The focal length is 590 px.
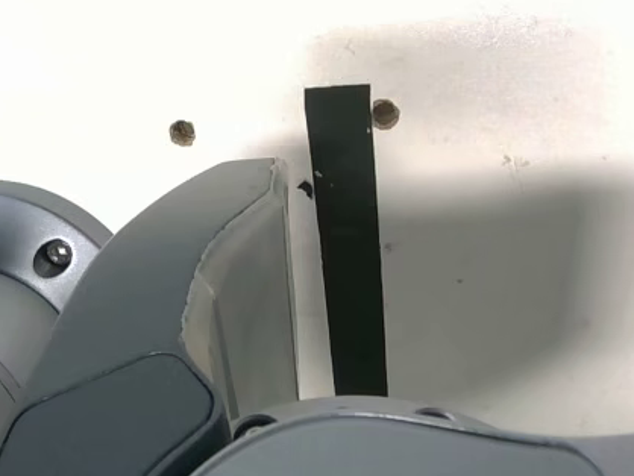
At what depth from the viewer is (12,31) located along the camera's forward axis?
0.18m

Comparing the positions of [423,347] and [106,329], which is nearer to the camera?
[106,329]

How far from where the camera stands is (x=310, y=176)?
0.19 m

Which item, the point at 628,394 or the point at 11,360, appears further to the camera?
the point at 628,394

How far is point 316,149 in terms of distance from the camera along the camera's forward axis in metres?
0.19

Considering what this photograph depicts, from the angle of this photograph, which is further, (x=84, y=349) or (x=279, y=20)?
(x=279, y=20)

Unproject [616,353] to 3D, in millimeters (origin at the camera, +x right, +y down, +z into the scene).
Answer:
(104, 40, 214)

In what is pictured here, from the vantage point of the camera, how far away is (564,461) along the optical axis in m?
0.06

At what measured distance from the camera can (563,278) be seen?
20.2 cm

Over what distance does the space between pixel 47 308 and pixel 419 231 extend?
0.12 m

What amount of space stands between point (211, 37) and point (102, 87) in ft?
0.13

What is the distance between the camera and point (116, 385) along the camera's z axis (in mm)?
70

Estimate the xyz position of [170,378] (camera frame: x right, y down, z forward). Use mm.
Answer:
(-18, 17, 70)

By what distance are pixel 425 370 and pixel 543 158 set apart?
88 millimetres

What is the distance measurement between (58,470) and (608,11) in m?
0.17

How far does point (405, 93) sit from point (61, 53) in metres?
0.11

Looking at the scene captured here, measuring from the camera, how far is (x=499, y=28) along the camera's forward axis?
0.552ft

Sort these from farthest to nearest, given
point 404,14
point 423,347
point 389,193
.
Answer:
1. point 423,347
2. point 389,193
3. point 404,14

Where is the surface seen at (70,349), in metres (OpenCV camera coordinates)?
(-0.032, 0.014, 0.075)

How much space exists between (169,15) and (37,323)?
0.10 m

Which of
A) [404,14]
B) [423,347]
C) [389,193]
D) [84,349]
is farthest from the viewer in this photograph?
[423,347]

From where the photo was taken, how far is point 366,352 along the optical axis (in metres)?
0.22

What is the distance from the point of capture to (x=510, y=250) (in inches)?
7.83
